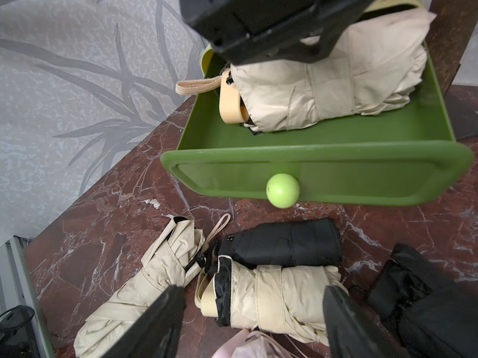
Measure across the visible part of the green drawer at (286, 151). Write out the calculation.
Physical span ≈ 18.9 cm
Opposite edges: (168, 172), (450, 123)
Span in the image = sqrt((450 - 168)^2 + (172 - 123)^2) = 286 px
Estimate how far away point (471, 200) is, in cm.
26.6
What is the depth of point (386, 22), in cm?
13.9
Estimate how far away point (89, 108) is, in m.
0.530
